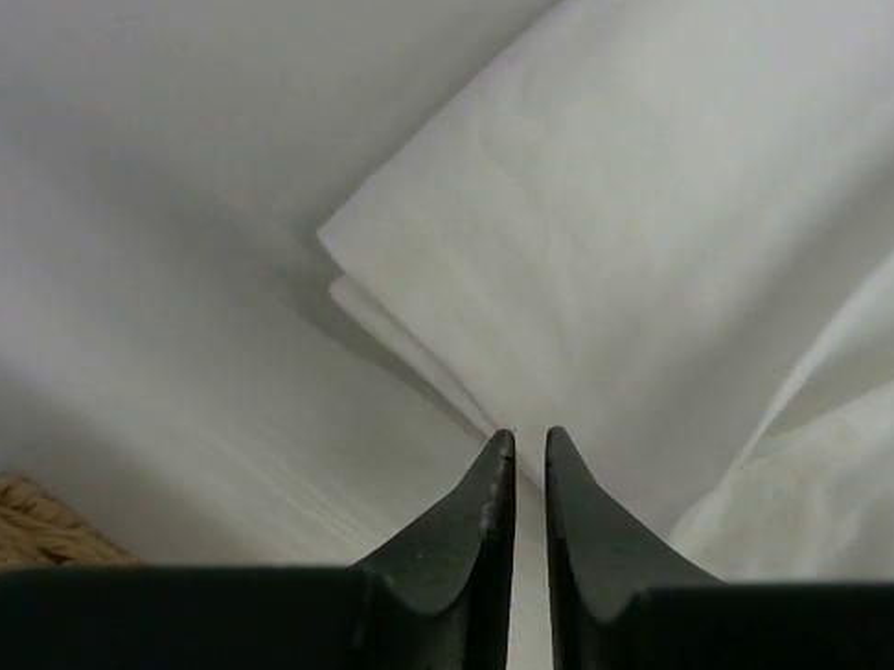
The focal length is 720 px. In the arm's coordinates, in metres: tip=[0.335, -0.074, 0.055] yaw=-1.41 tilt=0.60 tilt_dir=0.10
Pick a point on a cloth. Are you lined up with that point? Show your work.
Cloth: pixel (762, 227)
Spot straight below the gripper: (520, 396)
Error right in the image ≈ 0.059 m
Error up in the image ≈ 0.040 m
Image right, in the arm's axes = (cos(yaw), sin(yaw)) = (cos(-1.41), sin(-1.41)) = (0.160, -0.987)
Image up, in the arm's axes = (-sin(yaw), cos(yaw)) = (0.987, 0.160)
Move = error right * image right + error up * image up = 0.059 * (0.160, -0.987) + 0.040 * (0.987, 0.160) = (0.049, -0.052) m
Goal = tip + move = (0.335, -0.074) + (0.049, -0.052) = (0.384, -0.126) m
Length of the move = sqrt(0.049^2 + (-0.052)^2) = 0.071 m
Lined up (within 0.02 m)? 0.071 >= 0.02, so no
